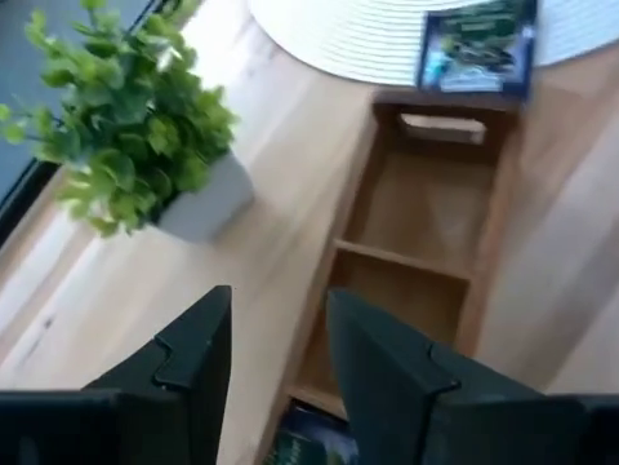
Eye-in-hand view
closest to fingertips between the white pot at pixel (208, 204) and the dark green-marked sachet at pixel (292, 444) = The dark green-marked sachet.
the black sachet at pixel (477, 47) approach-axis distance ahead of gripper = 197 mm.
distance from fingertips to the brown divided tray at pixel (426, 221) = 168 mm.
